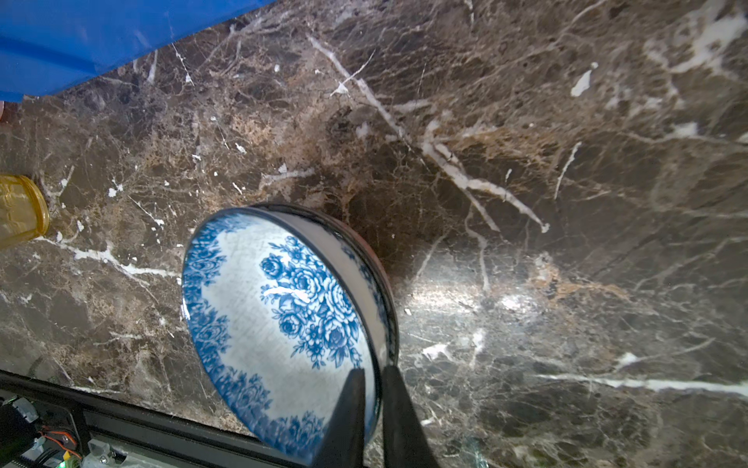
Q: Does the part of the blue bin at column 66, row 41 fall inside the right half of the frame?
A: no
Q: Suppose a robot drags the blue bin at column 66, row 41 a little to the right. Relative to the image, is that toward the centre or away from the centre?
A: toward the centre
